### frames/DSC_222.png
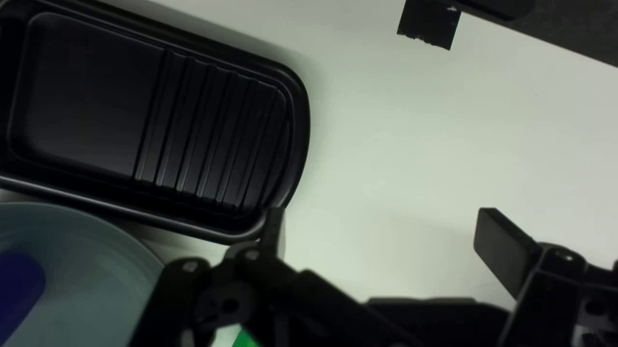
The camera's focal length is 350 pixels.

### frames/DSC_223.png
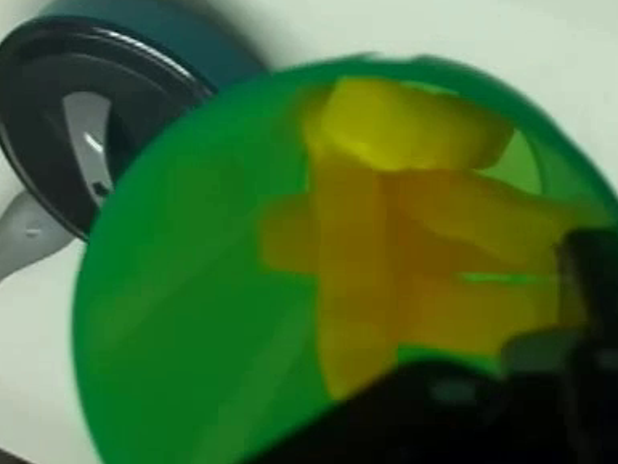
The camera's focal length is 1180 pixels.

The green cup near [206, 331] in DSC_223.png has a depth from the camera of 18.1 centimetres.
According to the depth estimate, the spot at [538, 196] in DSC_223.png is 16.5 centimetres from the camera.
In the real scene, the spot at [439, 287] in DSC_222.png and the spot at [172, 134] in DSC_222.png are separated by 28.8 centimetres, point to point.
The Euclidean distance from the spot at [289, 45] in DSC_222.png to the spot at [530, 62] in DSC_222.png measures 21.5 centimetres.
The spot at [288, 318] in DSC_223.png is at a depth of 18.4 centimetres.
